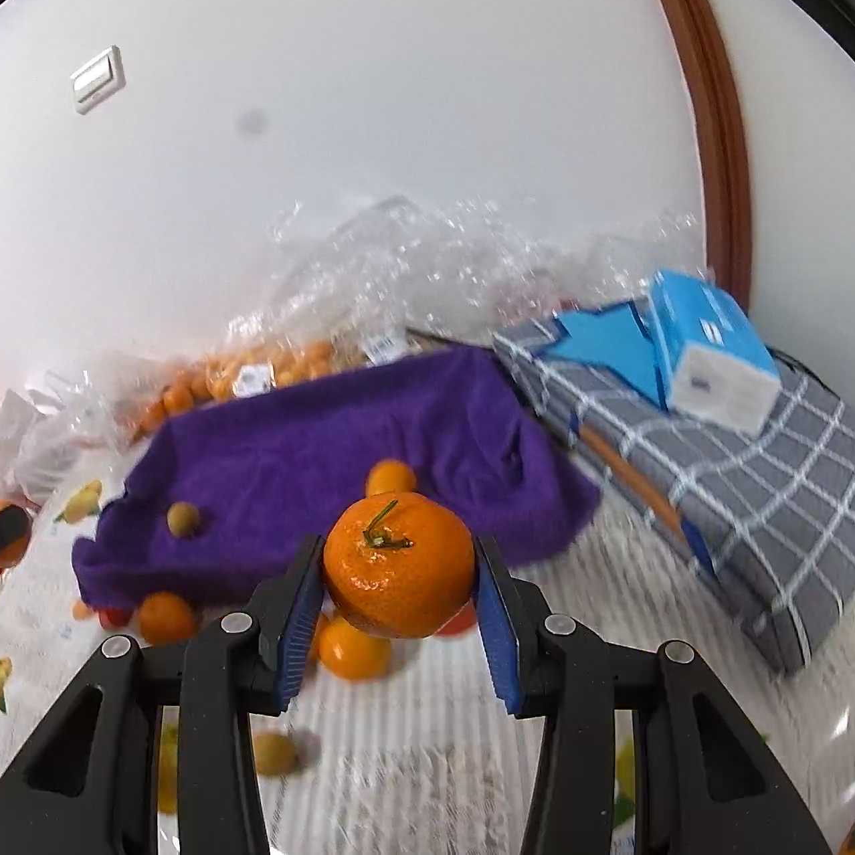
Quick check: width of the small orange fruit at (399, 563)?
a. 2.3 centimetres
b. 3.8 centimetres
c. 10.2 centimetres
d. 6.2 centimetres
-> b. 3.8 centimetres
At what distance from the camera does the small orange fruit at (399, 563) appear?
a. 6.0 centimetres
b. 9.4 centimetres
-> b. 9.4 centimetres
